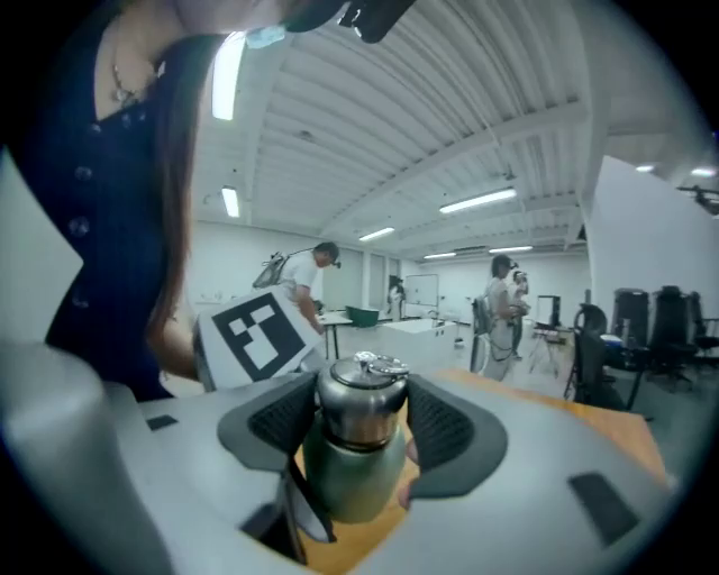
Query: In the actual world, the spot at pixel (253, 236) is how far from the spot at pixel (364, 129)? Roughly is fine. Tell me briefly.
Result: Between the spot at pixel (253, 236) and the spot at pixel (364, 129), the distance is 370 centimetres.
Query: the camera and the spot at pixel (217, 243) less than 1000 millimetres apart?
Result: no
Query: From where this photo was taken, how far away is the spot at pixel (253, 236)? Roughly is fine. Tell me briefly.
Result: The estimated depth of the spot at pixel (253, 236) from the camera is 381 centimetres.
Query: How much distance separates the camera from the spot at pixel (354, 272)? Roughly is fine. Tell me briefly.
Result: The camera sees the spot at pixel (354, 272) at a depth of 530 centimetres.
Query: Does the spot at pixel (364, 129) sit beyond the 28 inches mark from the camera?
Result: yes
